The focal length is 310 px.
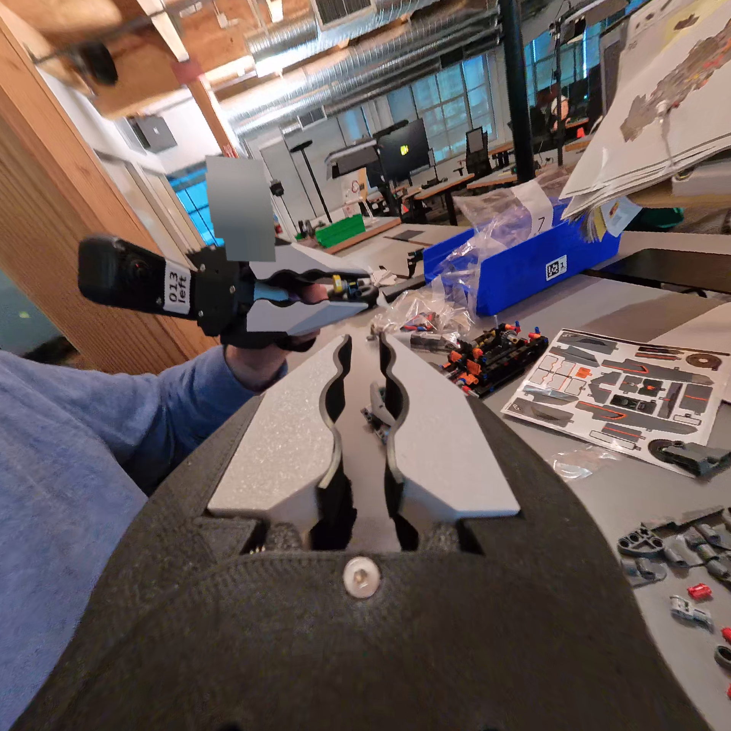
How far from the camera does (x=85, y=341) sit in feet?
1.83

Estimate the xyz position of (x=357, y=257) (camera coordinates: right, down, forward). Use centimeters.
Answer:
(-3.9, -51.5, 145.9)

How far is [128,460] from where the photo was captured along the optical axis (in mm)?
368

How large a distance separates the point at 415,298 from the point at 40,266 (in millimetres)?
639

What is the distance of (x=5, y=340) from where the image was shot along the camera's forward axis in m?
2.35

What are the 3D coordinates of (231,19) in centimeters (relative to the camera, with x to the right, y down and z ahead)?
(-162.8, -419.0, 371.9)

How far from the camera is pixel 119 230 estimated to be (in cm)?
54.1

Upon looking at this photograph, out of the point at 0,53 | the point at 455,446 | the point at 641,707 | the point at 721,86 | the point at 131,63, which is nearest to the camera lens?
the point at 641,707

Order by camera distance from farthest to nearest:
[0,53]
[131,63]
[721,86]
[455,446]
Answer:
[131,63], [0,53], [721,86], [455,446]

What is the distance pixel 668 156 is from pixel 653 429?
0.757 ft

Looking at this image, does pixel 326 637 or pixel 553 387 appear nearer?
pixel 326 637

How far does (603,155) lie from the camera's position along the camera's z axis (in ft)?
1.11

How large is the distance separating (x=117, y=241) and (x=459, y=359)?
351 millimetres

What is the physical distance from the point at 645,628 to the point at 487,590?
25mm

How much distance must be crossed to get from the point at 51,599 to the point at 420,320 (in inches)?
20.29

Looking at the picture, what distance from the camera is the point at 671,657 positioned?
16.4 centimetres

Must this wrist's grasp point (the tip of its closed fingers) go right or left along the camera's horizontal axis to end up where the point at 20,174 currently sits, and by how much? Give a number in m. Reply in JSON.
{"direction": "left", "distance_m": 0.504}

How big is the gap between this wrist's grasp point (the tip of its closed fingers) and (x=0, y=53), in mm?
745

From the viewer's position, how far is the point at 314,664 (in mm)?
41

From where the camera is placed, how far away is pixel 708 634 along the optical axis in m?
0.17

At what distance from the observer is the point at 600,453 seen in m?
0.26

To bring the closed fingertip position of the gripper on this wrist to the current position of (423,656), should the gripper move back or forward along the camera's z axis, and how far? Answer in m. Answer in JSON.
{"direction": "back", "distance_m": 0.111}

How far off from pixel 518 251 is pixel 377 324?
0.868ft

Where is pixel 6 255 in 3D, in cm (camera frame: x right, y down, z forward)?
(-56.5, -17.3, 48.3)

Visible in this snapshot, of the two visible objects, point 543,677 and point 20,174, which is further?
point 20,174

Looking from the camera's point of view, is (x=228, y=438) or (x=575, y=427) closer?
(x=228, y=438)

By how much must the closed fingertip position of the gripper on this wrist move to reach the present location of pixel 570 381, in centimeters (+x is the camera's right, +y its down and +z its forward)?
(22.5, 3.3, 18.6)
